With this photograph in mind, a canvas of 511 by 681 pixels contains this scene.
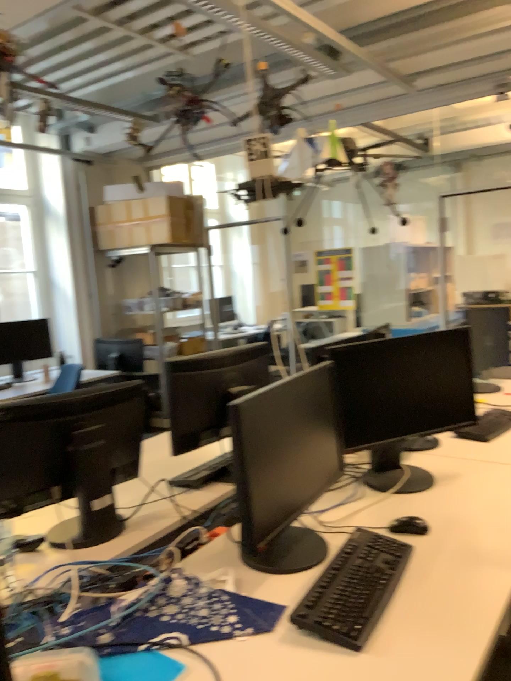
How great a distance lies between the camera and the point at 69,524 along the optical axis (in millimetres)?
1939

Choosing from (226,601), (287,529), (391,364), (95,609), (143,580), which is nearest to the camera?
(95,609)

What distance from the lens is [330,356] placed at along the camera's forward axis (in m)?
1.85

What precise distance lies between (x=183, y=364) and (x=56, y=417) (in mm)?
510

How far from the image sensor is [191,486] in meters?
2.12

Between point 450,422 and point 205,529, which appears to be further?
point 450,422

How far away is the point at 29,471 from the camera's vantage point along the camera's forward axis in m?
1.70

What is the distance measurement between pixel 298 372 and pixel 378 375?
17.9 inches

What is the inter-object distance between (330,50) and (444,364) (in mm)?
2666

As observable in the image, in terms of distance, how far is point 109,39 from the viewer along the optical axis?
380cm

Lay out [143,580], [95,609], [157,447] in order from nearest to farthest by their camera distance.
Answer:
1. [95,609]
2. [143,580]
3. [157,447]

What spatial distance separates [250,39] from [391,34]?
3.40ft

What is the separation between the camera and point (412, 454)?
2.28m

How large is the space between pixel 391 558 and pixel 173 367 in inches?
39.3

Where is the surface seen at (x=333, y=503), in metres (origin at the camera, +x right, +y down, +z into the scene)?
(0.25, 0.53, 1.87)

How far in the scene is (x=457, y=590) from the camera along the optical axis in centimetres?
133

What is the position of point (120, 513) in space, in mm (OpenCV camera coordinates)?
(-458, 586, 1918)

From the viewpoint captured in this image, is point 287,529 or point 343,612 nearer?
point 343,612

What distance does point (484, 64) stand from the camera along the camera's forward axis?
3.83 m

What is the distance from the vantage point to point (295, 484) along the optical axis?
60.5 inches

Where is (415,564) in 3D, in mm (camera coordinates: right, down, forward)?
(405, 576, 1464)

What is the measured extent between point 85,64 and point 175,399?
3.19 metres
